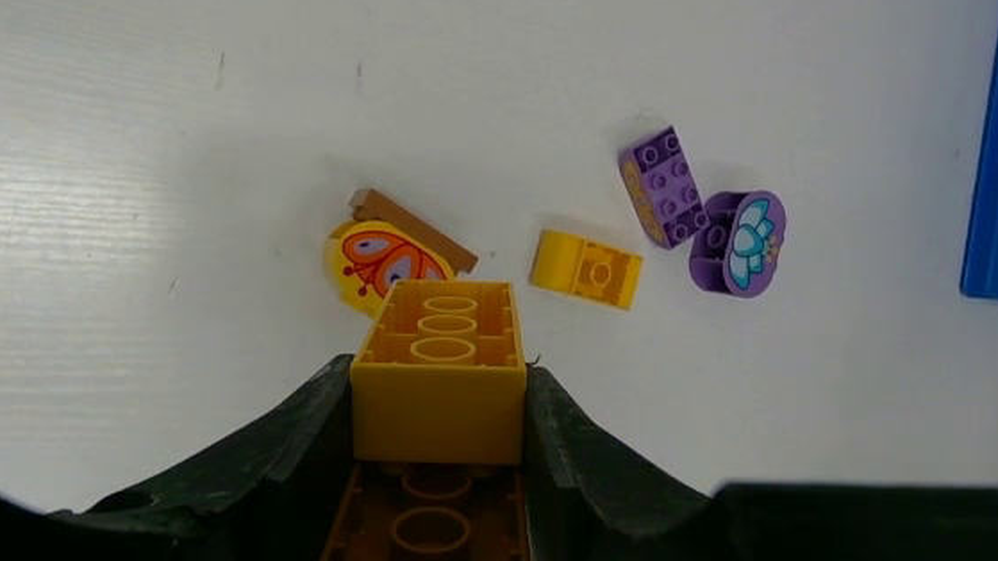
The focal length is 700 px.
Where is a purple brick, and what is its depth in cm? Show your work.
Position in the image: (656, 170)
Endpoints: (644, 142), (683, 241)
Apparent size = √((683 - 644)² + (241 - 142)²) = 106 px
Actual size ≈ 6.2 cm
Depth = focal length · actual size / apparent size = 700 · 6.2 / 106 = 40.9 cm
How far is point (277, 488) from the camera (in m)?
0.081
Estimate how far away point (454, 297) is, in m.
0.181
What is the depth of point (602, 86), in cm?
39.1
